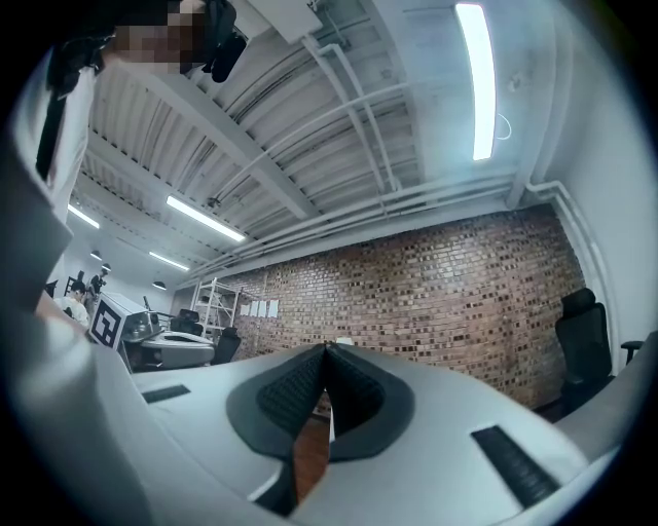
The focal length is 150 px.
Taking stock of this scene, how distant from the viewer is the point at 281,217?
249.5cm

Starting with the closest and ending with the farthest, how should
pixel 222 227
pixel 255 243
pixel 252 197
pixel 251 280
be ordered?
pixel 222 227
pixel 252 197
pixel 255 243
pixel 251 280

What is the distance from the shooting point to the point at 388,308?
161.9 centimetres

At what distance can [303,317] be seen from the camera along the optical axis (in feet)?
6.833

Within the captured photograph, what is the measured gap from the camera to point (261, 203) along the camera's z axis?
2.193 m

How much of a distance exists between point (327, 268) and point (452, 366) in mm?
1887

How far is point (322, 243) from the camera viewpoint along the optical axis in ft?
8.003

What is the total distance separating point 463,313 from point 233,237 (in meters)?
2.973

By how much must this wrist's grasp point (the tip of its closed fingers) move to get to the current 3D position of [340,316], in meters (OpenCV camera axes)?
(0.152, 0.626, 1.735)

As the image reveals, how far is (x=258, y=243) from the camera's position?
8.283 ft

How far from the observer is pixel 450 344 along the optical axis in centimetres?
117.2

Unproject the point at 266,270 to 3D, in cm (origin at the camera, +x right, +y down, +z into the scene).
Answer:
(-120.3, 17.3, 288.0)

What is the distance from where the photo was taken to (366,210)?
211.5 cm

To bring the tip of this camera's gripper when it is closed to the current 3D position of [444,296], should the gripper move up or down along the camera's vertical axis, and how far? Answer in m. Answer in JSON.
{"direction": "down", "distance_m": 0.306}

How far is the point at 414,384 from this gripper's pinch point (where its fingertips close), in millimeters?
69

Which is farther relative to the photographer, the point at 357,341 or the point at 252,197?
the point at 252,197

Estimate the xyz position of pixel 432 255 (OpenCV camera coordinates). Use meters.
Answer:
(1.183, -0.075, 1.587)

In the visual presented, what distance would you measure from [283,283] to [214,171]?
6.422 ft

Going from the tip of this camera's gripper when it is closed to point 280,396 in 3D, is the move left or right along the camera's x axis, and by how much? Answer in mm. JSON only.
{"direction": "left", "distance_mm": 19}

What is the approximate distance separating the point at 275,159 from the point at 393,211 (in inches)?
62.30

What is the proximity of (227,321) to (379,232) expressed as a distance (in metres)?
3.454

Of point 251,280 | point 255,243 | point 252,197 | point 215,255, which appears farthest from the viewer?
point 215,255

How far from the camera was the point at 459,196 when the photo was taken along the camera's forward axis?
1.571 m

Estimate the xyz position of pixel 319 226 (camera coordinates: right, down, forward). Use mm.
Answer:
(-143, -520, 2243)

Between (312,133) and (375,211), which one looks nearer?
(312,133)

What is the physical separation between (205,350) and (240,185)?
7.571 feet

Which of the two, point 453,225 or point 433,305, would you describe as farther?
point 453,225
